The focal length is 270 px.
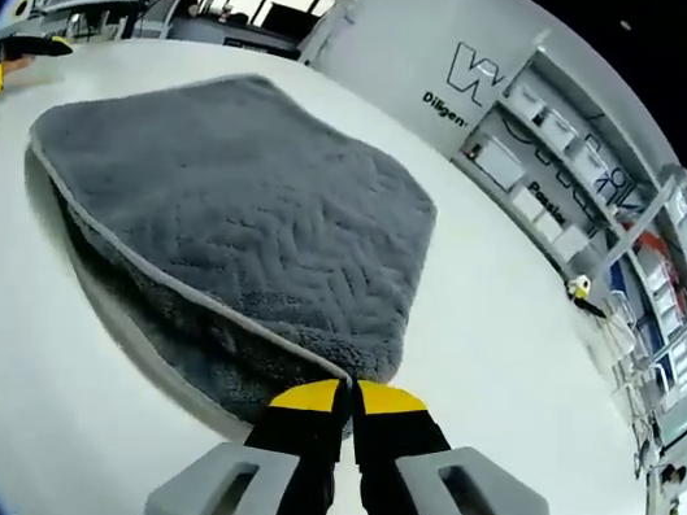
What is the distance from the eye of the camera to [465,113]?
2070 millimetres

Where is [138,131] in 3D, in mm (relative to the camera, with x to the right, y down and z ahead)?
(-169, -104, 162)

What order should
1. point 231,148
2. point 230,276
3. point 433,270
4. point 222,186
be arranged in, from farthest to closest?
point 433,270 → point 231,148 → point 222,186 → point 230,276

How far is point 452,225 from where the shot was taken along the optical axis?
1.305ft

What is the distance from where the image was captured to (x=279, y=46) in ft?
6.291

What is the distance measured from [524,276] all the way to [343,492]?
1.689 ft

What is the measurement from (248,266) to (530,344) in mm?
348

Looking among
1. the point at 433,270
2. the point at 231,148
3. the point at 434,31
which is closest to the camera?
the point at 231,148

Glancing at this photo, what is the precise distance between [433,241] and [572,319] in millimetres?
572

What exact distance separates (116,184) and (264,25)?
3.972m

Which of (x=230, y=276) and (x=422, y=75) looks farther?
(x=422, y=75)

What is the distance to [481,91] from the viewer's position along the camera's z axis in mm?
1909

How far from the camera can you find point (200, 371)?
98mm

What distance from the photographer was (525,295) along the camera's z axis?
394 millimetres

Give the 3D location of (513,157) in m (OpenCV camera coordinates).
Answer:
(1.314, -0.767, 1.729)

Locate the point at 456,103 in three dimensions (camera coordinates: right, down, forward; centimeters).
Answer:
(103.2, -140.1, 206.6)

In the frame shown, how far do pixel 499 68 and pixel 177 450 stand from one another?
282.6cm

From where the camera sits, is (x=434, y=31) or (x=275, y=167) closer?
(x=275, y=167)

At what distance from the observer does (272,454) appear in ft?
0.191

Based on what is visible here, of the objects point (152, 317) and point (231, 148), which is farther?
point (231, 148)

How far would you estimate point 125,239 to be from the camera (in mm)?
104

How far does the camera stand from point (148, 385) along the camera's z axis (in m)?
0.085

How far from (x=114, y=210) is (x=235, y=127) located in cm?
15.7
